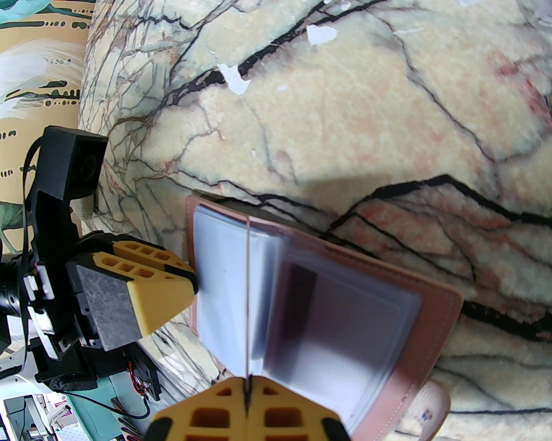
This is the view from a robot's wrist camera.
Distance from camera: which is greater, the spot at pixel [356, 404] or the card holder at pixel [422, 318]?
the spot at pixel [356, 404]
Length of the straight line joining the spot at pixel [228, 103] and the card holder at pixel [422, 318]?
13.8 cm
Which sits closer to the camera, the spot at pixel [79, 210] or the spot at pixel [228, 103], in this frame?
the spot at pixel [228, 103]
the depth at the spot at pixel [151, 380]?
30.6 cm
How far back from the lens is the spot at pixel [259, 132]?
13.5 cm
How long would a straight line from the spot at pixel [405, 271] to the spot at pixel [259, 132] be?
9.1 cm
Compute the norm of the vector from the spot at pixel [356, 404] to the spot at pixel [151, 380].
29.2 cm
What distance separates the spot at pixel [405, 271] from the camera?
8.7 cm
